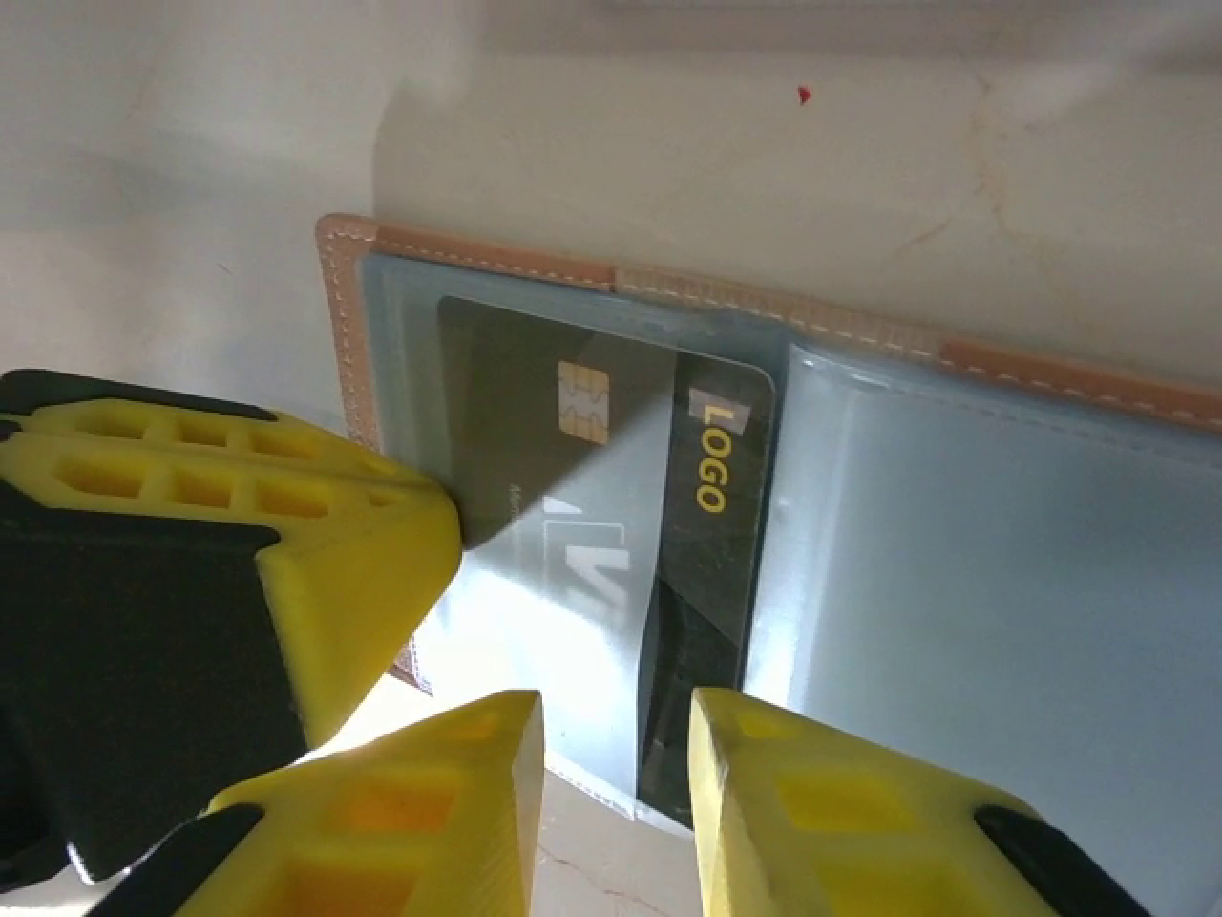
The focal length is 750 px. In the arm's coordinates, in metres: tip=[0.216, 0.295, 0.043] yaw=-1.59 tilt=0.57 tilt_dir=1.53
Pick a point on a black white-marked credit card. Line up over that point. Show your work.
Black white-marked credit card: pixel (575, 480)
Going straight down, the gripper lands at: (712, 617)
Offset right in the image ≈ -0.024 m
Offset up in the image ≈ 0.017 m
Image right, in the arm's axes = (cos(yaw), sin(yaw)) = (cos(-1.59), sin(-1.59)) = (-0.019, -1.000)
Image up, in the arm's axes = (-sin(yaw), cos(yaw)) = (1.000, -0.019)
Move = offset right * image right + offset up * image up = -0.024 * (-0.019, -1.000) + 0.017 * (1.000, -0.019) = (0.017, 0.024) m
New position = tip + move = (0.216, 0.295) + (0.017, 0.024) = (0.233, 0.319) m
Distance to move = sqrt(0.017^2 + 0.024^2) = 0.029 m
Lined up already (within 0.02 m)? 0.029 >= 0.02, so no
